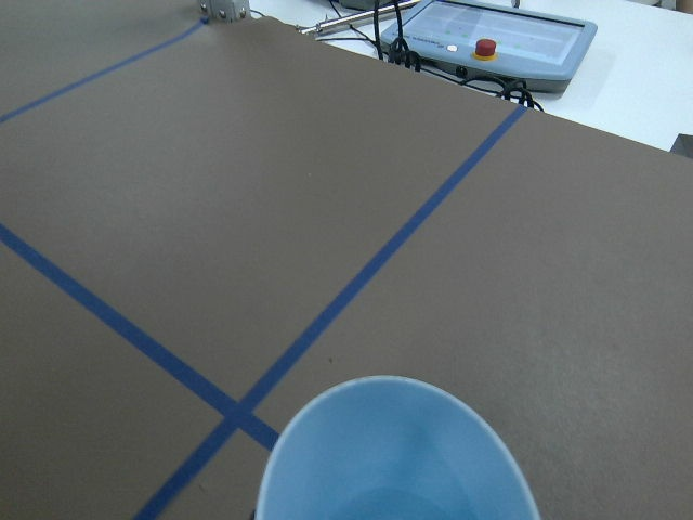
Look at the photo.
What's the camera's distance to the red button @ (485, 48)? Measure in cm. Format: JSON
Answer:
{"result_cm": 71}
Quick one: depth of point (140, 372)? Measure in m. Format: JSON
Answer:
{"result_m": 0.29}
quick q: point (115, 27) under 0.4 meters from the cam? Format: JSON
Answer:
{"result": false}
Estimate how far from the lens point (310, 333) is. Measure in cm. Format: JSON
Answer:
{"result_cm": 31}
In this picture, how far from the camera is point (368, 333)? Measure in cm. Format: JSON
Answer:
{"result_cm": 31}
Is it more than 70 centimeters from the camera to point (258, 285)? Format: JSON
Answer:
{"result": false}
